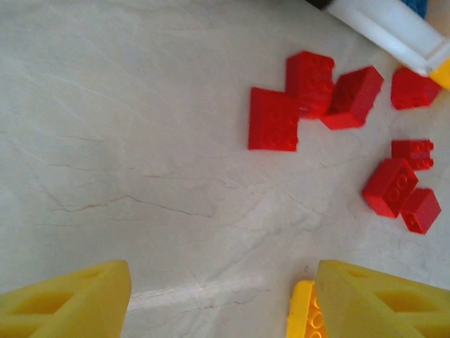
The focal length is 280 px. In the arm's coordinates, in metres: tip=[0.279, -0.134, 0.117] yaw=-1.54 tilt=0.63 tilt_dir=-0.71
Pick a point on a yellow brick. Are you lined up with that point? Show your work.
Yellow brick: pixel (302, 313)
Spot straight below the gripper: (155, 223)
Gap right in the image ≈ 0.110 m
Gap up in the image ≈ -0.079 m
Image right, in the arm's axes = (cos(yaw), sin(yaw)) = (cos(-1.54), sin(-1.54)) = (0.031, -1.000)
Image up, in the arm's axes = (-sin(yaw), cos(yaw)) = (1.000, 0.031)
Move = gap right × image right + gap up × image up = 0.110 × (0.031, -1.000) + (-0.079) × (1.000, 0.031) = (-0.076, -0.112) m
Target = tip + move = (0.279, -0.134) + (-0.076, -0.112) = (0.203, -0.246) m
Distance to move = √((-0.076)² + (-0.112)²) = 0.135 m
Lined up (within 0.02 m)? 0.135 ≥ 0.02, so no
